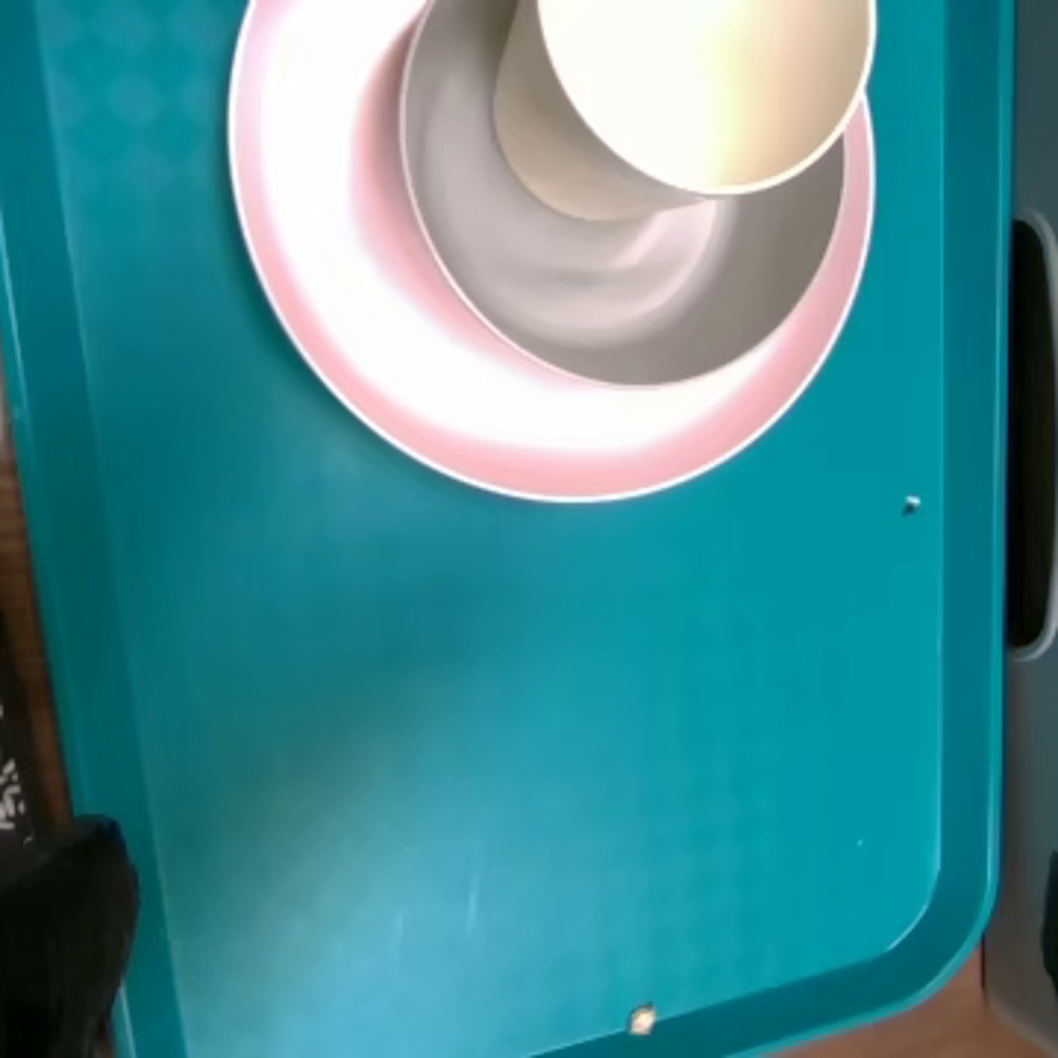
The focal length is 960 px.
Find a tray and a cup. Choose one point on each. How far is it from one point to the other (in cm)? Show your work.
Tray: at (542, 768), depth ≈ 30.8 cm
Cup: at (671, 101), depth ≈ 19.5 cm
Difference across the image ≈ 16.8 cm
Depth difference = 30.8 - 19.5 = 11.3 cm
Straight-line distance = √(difference across the image² + depth difference²) = √(16.8² + 11.3²) = 20.2 cm
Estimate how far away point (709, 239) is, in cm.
28.9
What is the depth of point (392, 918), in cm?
29.8
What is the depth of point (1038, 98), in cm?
30.1
